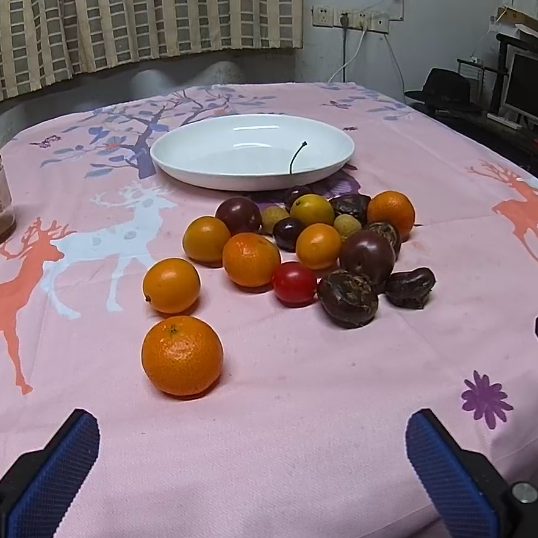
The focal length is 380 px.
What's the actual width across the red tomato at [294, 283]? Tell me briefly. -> Just about 30 millimetres.
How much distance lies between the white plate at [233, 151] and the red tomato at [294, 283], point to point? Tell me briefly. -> ~314 millimetres
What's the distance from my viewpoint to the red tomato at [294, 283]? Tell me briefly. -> 250 millimetres or so.
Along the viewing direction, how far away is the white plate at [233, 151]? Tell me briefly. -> Roughly 486 millimetres from the viewpoint.
